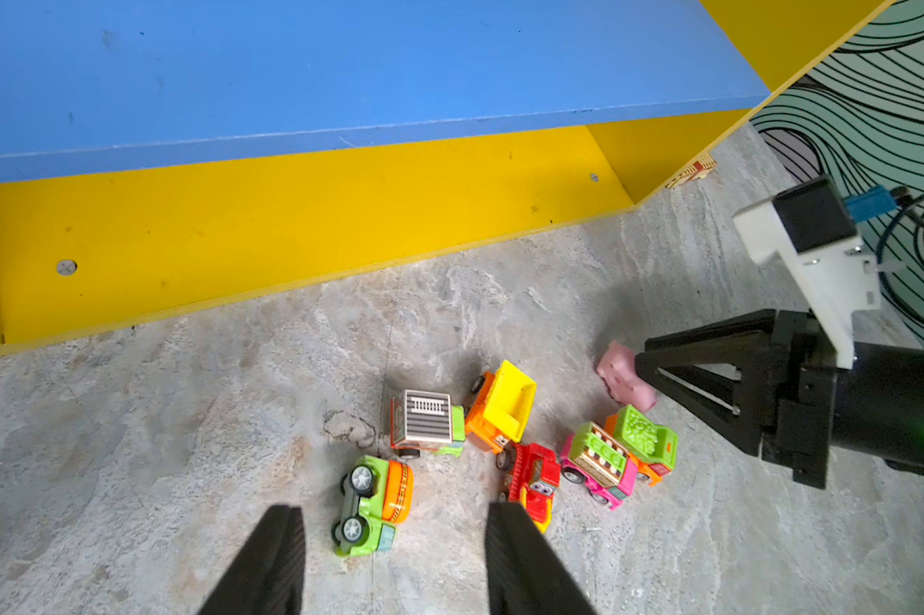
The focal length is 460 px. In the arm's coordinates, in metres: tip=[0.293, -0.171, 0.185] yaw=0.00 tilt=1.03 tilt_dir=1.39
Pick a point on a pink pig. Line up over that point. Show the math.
Pink pig: at (630, 390)
Spot straight below the gripper: (299, 544)
Gap right in the picture ≈ 0.234 m
Gap up in the picture ≈ 0.092 m
Picture right, in the arm's axes = (cos(yaw), sin(yaw)) = (cos(0.00), sin(0.00)) = (1.000, 0.000)
Picture up, in the arm's axes = (-sin(yaw), cos(yaw)) = (0.000, 1.000)
Move = gap right × picture right + gap up × picture up = 0.234 × (1.000, 0.000) + 0.092 × (0.000, 1.000) = (0.234, 0.092) m
Target = tip + move = (0.293, -0.171) + (0.234, 0.092) = (0.527, -0.079) m
Distance to move = √(0.234² + 0.092²) = 0.251 m
Already lined up (within 0.02 m)? 0.251 ≥ 0.02, so no
